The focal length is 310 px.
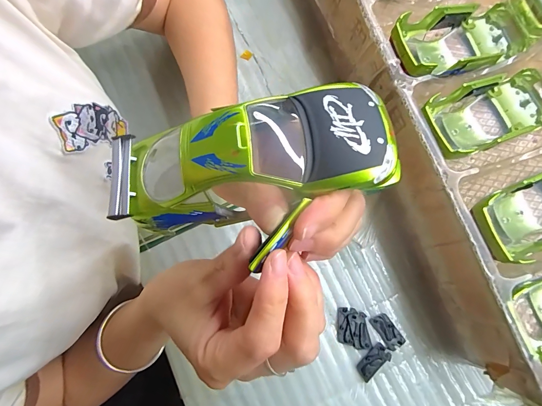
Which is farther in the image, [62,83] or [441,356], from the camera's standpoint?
[441,356]

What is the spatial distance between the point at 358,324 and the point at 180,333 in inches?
7.65

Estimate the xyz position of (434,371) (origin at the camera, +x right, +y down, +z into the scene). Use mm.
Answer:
(151, 156, 285)

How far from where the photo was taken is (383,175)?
12.7cm

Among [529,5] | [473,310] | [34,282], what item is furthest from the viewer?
[529,5]

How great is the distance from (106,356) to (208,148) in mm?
211

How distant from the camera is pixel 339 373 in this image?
28.5cm

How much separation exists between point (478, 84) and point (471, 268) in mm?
148

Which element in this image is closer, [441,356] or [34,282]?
[34,282]

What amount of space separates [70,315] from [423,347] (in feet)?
0.98

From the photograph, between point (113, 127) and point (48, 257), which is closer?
point (48, 257)

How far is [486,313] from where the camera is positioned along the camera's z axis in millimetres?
219

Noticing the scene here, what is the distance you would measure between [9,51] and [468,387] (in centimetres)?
43.3

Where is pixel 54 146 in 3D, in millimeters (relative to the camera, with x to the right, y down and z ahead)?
(-142, -37, 203)

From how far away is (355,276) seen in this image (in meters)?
0.30

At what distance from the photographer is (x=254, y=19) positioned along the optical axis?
14.00 inches

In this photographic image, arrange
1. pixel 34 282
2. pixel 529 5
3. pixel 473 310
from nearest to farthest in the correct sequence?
1. pixel 34 282
2. pixel 473 310
3. pixel 529 5

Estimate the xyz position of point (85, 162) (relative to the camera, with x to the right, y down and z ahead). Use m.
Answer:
(-0.135, -0.029, 0.225)

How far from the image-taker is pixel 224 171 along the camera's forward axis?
4.99 inches

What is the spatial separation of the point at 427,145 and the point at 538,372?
0.538ft

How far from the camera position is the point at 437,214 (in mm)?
237

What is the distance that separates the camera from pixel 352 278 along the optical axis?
11.91 inches

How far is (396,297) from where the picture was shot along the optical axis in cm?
30.2
